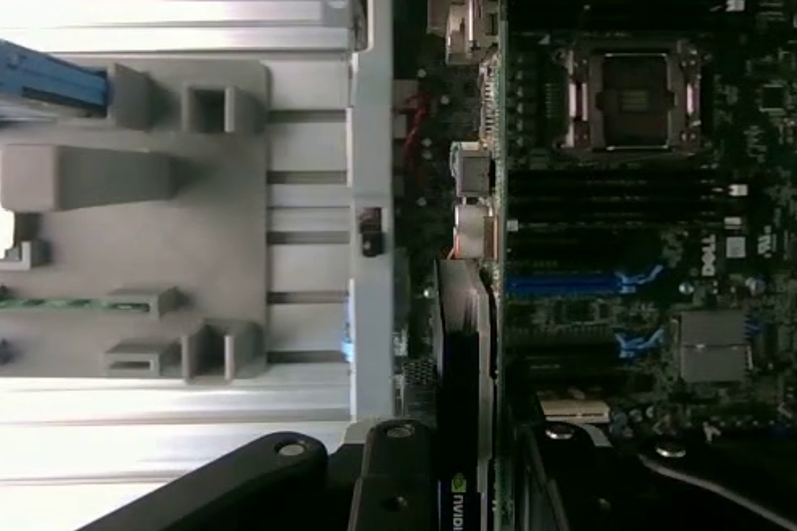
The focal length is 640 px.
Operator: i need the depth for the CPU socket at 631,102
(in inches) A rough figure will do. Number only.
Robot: 16
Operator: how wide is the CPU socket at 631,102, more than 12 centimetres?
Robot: Nope
